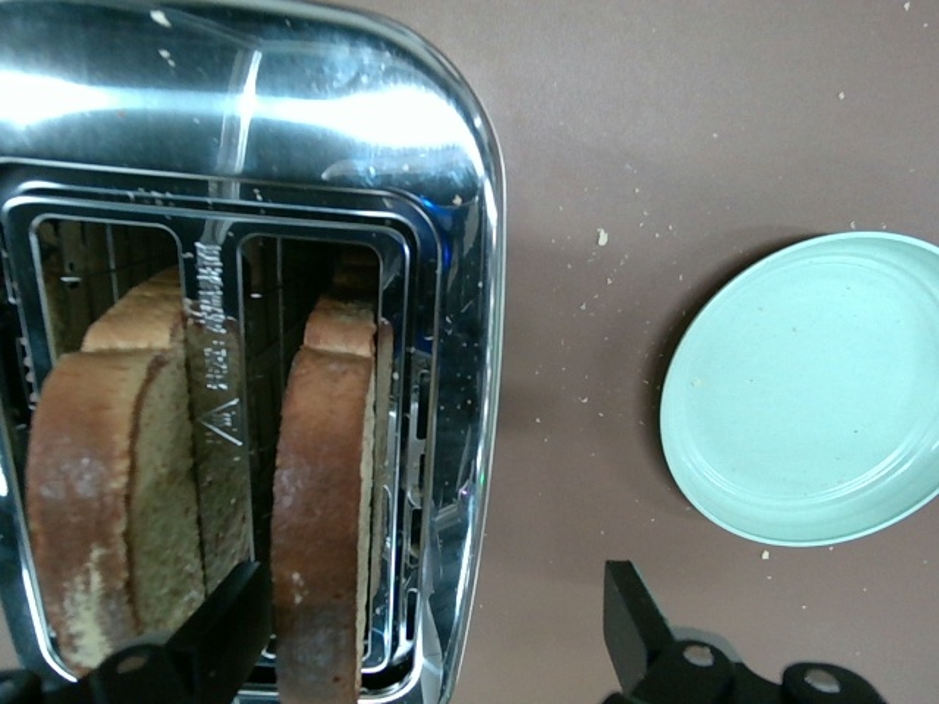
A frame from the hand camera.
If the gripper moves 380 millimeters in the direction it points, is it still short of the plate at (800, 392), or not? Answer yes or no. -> No
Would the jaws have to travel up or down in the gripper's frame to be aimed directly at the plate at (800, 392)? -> Move the gripper up.
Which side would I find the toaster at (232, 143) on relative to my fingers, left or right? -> Going by the photo, left.
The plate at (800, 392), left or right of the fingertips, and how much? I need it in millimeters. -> My estimate is 210 millimeters to the right.
